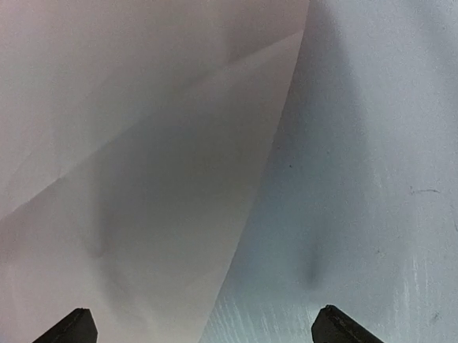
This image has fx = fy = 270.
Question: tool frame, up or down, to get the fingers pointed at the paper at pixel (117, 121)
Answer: Up

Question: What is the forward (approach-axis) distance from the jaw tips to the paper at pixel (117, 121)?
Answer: 58 mm

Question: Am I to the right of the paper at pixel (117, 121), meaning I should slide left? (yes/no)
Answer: Yes

